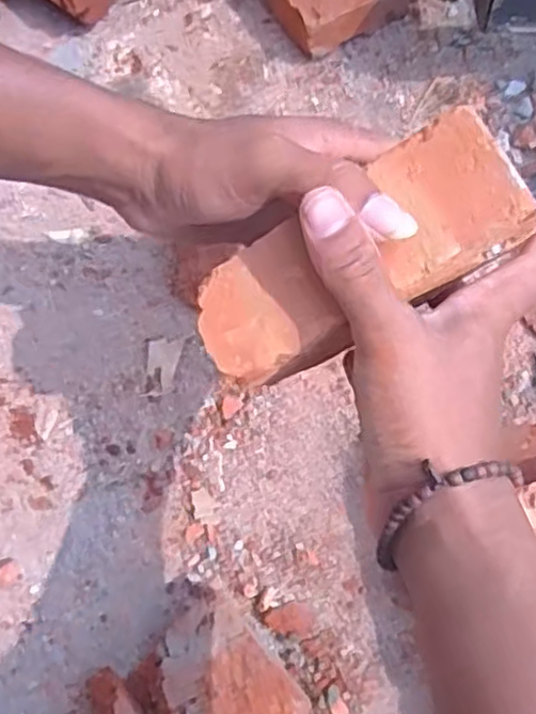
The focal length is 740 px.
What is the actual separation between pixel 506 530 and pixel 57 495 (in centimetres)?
36.9

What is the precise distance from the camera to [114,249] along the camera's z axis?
1.901 ft

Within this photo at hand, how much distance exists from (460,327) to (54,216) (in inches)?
16.10

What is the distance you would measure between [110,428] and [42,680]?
166mm

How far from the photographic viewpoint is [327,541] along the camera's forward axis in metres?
0.52

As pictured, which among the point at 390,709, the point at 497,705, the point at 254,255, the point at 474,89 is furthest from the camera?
the point at 474,89

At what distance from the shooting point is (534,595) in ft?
0.76

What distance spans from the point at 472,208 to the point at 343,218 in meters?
0.05

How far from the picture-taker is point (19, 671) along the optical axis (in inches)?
19.87

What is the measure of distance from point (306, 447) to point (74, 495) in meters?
0.17

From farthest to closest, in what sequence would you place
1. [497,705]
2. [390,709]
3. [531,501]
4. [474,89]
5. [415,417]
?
[474,89], [390,709], [531,501], [415,417], [497,705]

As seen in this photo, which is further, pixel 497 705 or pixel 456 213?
pixel 456 213

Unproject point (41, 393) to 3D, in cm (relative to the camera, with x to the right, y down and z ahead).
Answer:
(-16.7, 2.6, 55.4)

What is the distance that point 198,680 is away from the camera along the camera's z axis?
0.45 metres

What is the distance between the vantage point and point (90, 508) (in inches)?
20.88

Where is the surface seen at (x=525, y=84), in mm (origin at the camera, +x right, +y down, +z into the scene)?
(217, -229, 598)

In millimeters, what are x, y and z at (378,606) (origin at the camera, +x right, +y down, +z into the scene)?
(74, 166, 505)

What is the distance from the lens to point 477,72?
1.988 feet

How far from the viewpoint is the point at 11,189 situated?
59.6 cm

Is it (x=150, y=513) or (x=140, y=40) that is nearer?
(x=150, y=513)

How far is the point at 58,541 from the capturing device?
52.6cm

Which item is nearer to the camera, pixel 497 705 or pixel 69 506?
pixel 497 705

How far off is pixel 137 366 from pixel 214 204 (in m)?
0.28
